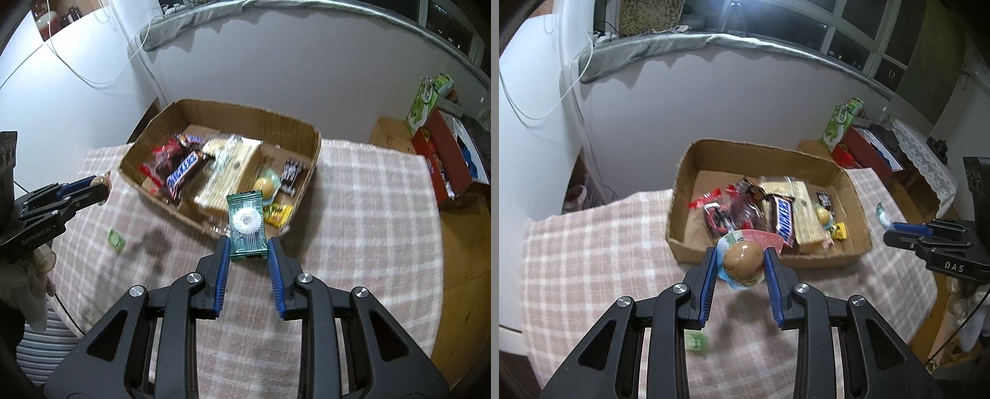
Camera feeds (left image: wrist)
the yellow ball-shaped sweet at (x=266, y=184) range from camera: 0.23 metres
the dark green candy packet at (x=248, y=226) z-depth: 0.12 metres
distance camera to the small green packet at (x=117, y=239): 0.25 metres
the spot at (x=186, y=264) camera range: 0.23 metres
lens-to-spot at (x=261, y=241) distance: 0.12 metres
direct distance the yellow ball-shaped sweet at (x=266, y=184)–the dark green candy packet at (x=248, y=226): 0.11 metres
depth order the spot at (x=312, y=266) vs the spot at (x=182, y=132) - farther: the spot at (x=182, y=132)
